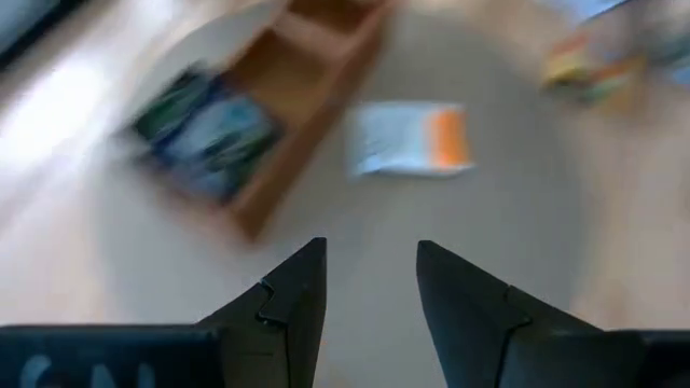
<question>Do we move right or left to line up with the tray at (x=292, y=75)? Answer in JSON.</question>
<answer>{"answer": "left"}</answer>
